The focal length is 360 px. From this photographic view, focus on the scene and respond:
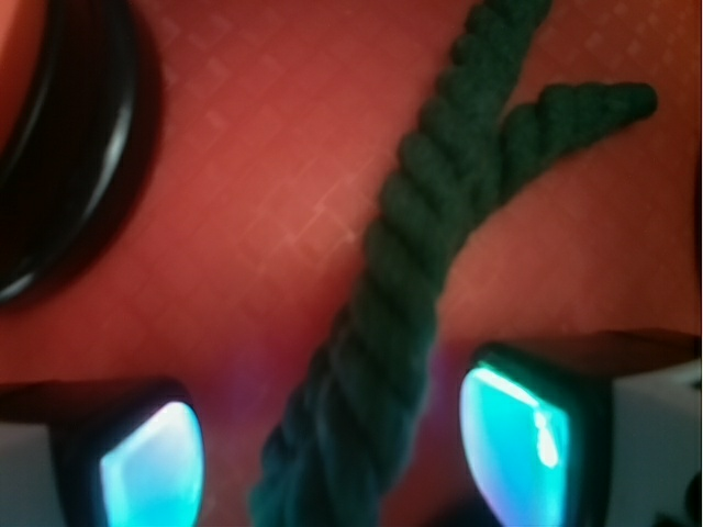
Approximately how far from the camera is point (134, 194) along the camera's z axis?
0.072m

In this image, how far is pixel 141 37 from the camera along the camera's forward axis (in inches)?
2.85

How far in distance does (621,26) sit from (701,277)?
5.8 cm

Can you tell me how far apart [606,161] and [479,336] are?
1.75 inches

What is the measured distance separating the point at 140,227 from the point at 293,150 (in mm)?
35

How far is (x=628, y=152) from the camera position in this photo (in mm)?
70

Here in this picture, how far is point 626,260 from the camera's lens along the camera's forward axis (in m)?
0.068

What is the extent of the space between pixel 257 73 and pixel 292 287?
0.148 ft

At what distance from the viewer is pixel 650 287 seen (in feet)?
0.222

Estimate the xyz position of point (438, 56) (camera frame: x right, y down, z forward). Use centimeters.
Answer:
(2.2, -4.4, 7.3)

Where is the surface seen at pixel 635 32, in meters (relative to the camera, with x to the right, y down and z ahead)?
(0.069, -0.054, 0.073)

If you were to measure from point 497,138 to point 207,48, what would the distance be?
2.43 inches

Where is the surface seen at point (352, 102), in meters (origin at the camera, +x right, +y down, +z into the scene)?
(0.004, -0.034, 0.073)

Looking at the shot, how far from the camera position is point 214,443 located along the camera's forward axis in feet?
0.228

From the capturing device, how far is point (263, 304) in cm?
7.1

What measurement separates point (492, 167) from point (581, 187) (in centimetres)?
2.6

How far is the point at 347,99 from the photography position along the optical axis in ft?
0.240

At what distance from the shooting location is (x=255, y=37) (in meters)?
0.074
